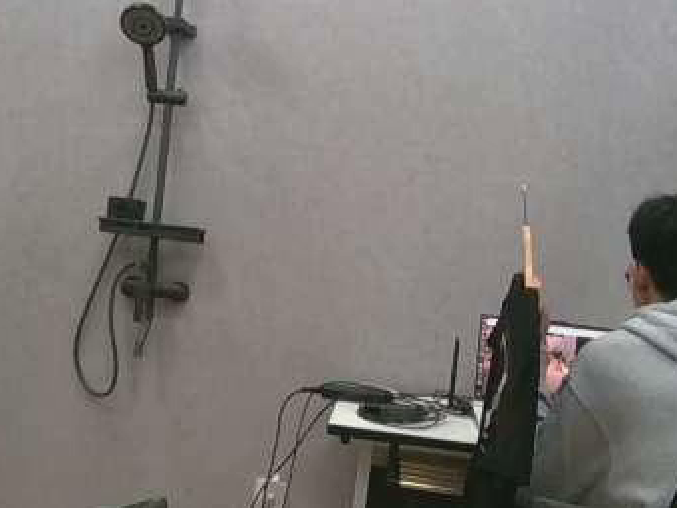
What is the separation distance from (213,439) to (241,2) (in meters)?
1.24

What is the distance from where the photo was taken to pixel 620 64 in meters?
2.16

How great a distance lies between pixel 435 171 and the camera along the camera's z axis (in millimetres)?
2188

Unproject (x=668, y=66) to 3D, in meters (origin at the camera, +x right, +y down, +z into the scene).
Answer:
(0.876, -0.495, 2.149)

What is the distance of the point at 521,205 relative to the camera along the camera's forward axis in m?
2.13

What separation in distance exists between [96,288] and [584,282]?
54.58 inches

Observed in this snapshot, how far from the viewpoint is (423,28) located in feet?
7.20

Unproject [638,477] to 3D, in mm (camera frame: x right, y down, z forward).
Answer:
(436, 325, 1113)

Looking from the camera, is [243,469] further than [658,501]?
Yes

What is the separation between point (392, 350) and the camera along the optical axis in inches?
86.34

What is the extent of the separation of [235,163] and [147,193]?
0.27 m

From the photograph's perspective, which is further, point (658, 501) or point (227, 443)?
point (227, 443)

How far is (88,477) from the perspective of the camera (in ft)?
7.39

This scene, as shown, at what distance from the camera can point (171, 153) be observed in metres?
2.24

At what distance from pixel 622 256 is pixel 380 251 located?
0.65 m

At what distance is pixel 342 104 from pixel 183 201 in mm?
525

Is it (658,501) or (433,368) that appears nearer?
(658,501)

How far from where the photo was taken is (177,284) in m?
2.21

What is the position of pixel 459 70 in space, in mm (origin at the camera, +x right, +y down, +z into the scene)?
(328, -495, 2187)

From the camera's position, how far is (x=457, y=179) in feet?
7.17

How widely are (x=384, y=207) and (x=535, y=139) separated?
0.45 m
